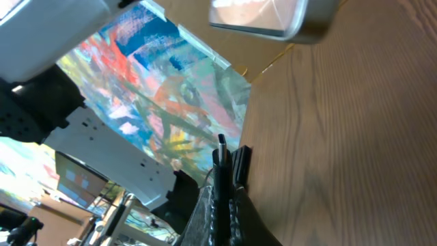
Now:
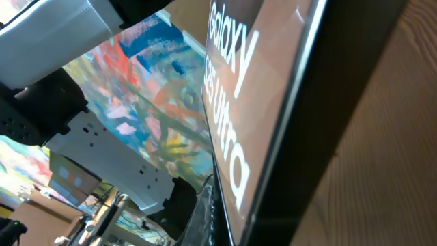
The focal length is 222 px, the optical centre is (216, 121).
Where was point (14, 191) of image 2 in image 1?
[25, 196]
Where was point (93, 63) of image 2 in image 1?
[91, 64]
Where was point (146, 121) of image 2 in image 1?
[148, 120]
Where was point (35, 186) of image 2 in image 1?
[45, 190]
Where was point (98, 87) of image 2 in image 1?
[98, 87]
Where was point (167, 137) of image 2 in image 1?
[170, 134]
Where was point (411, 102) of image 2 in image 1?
[415, 80]
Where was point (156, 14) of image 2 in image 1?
[150, 9]
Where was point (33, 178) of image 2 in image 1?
[42, 182]
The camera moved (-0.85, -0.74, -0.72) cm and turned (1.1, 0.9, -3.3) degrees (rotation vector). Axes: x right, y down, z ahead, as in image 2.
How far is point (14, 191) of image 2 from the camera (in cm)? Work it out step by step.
Same point in image 1: (25, 196)
Lens distortion: small
Without the rotation = (25, 196) rotated by (-1.1, -0.9, 3.3) degrees = (13, 190)
Disparity in x = 13 − 14 = -1 px, too small to triangulate
Depth ≈ 308.1 cm
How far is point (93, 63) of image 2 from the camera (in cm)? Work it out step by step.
Same point in image 1: (91, 64)
Lens distortion: small
Without the rotation = (91, 64) rotated by (-1.1, -0.9, 3.3) degrees = (90, 61)
Disparity in x = 90 − 93 = -3 px, too small to triangulate
Depth ≈ 105.8 cm
